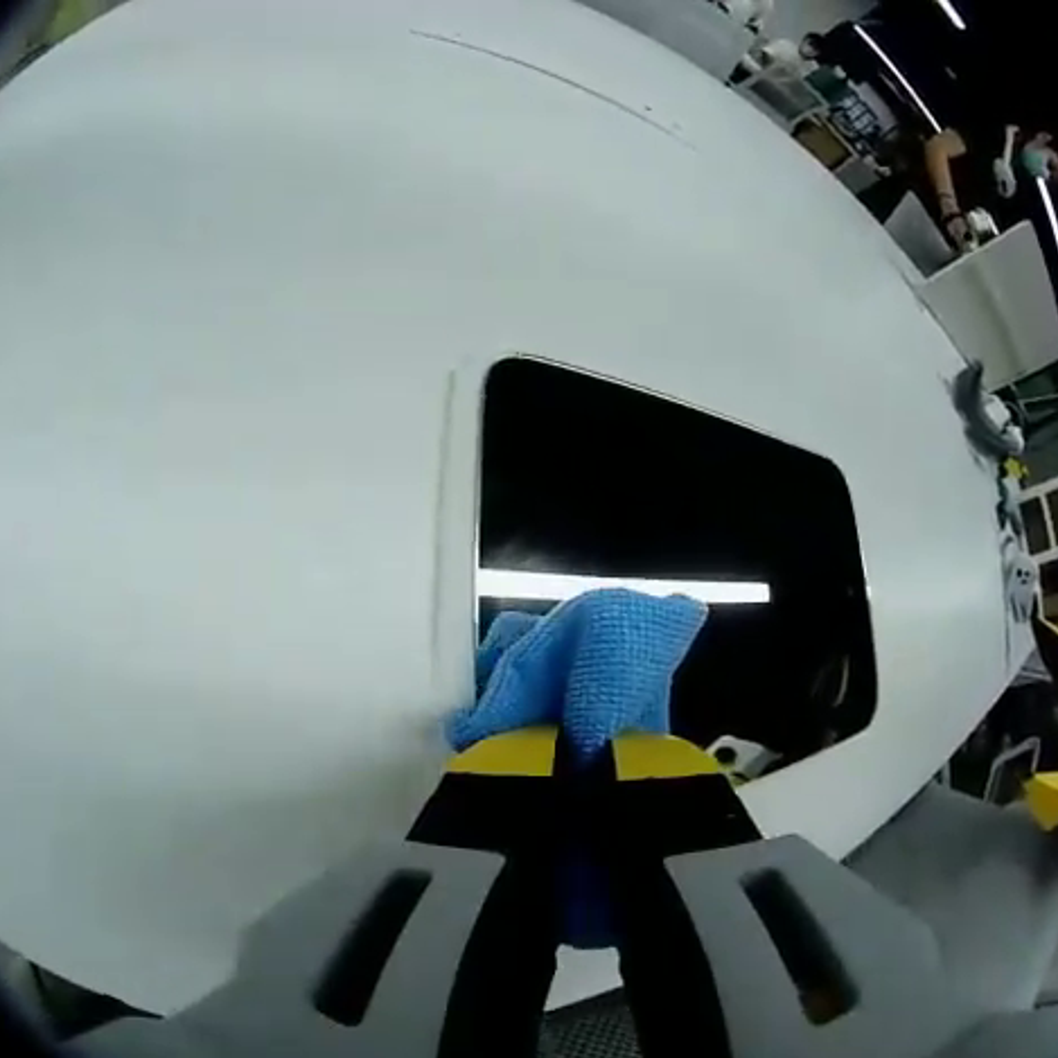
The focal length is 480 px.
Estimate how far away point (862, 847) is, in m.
0.21
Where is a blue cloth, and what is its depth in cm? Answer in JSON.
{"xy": [587, 666], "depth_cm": 11.5}
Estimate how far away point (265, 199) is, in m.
0.13
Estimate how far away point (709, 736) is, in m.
0.17
